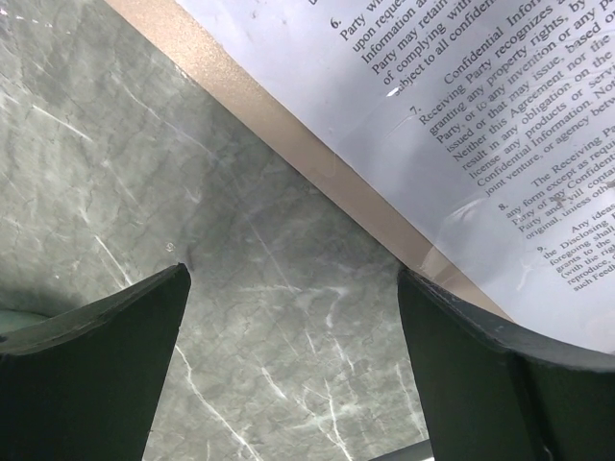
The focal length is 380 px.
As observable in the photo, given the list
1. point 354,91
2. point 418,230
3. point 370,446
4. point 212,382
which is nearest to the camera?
point 354,91

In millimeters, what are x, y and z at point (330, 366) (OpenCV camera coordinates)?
(12, 66, 185)

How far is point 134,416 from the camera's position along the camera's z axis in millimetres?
105

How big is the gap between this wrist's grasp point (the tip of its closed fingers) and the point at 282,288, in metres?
0.01

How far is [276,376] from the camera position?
0.19 meters

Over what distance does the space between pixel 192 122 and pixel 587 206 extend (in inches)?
5.39

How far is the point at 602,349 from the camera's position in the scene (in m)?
0.16

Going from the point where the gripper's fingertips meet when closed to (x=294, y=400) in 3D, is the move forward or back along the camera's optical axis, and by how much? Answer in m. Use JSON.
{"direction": "forward", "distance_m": 0.053}

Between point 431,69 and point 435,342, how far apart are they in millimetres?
79

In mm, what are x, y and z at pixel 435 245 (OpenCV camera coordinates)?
(49, 5, 141)

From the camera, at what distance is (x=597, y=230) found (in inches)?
5.20

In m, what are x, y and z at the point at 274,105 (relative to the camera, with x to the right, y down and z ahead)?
(-0.010, -0.040, 0.118)

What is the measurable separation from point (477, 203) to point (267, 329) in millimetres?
105

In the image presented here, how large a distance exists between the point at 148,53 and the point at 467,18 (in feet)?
0.30

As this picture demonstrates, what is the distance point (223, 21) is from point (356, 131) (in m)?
0.05

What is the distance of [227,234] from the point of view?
0.15 m

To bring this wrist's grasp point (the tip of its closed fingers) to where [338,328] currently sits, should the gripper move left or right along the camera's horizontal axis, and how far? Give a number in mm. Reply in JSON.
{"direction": "right", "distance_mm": 21}

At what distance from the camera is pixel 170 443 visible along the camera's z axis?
0.780 ft

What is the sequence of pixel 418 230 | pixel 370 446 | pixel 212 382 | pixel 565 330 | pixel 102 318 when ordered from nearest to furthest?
pixel 102 318, pixel 418 230, pixel 565 330, pixel 212 382, pixel 370 446

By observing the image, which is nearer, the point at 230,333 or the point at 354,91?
the point at 354,91

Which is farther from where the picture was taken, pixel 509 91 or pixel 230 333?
pixel 230 333

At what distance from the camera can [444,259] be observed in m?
0.14

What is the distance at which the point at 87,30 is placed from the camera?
0.11m

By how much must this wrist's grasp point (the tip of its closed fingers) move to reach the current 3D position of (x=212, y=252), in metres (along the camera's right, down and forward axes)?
(-0.032, -0.010, 0.003)

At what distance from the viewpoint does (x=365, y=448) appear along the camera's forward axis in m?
0.22

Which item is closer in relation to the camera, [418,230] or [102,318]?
[102,318]

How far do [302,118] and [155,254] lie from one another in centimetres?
8.4
